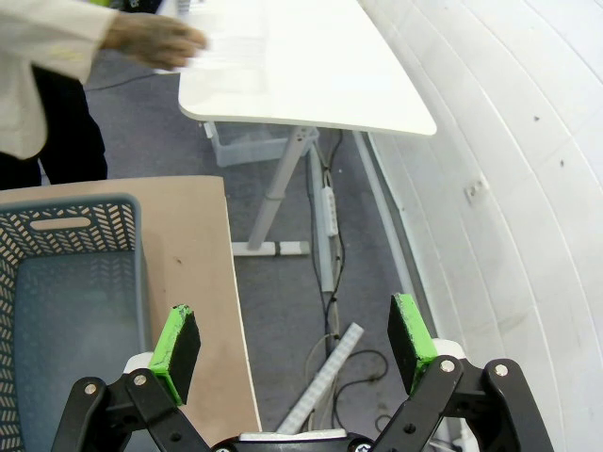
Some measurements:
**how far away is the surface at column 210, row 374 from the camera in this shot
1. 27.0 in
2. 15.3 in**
2

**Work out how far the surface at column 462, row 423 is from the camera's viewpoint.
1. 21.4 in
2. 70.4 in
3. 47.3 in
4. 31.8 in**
3

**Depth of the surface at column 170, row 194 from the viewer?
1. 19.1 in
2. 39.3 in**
1

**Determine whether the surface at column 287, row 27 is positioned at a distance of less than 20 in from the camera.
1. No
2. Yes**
1

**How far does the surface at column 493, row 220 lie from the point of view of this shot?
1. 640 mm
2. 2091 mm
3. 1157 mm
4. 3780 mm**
3

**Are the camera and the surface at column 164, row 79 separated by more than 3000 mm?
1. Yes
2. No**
2

